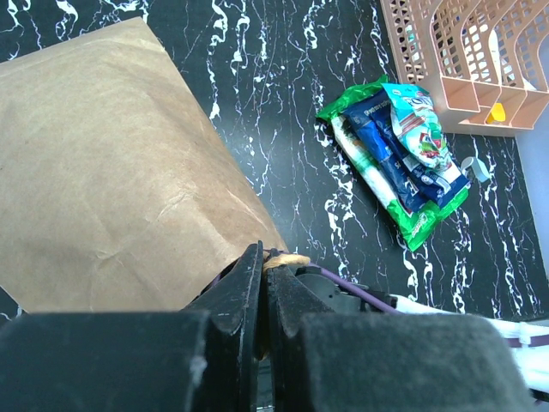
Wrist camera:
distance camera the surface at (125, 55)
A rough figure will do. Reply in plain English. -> From the viewpoint of this photo, the surface at (125, 55) is 29 cm away.
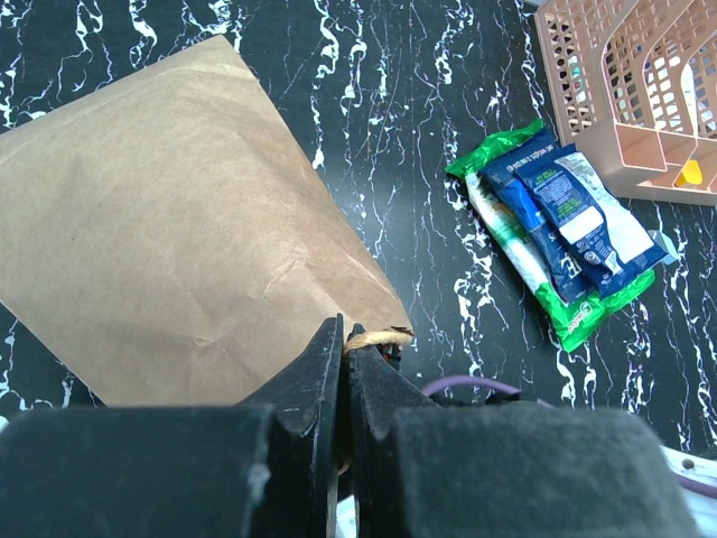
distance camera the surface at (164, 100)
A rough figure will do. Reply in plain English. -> From the viewpoint of this photo, the surface at (164, 100) is 29 cm away.
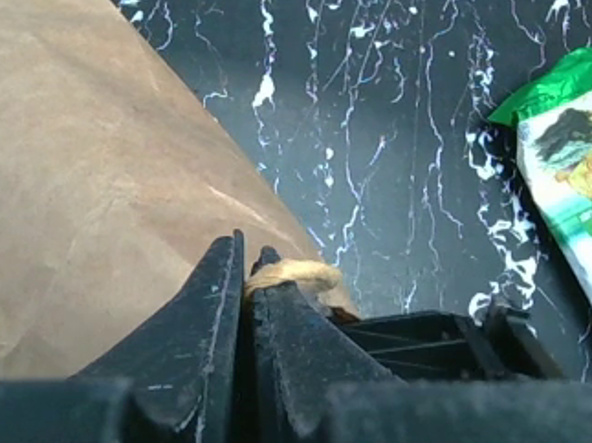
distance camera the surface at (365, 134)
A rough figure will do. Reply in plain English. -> From the viewpoint of this photo, the surface at (365, 134) is 56 cm away.
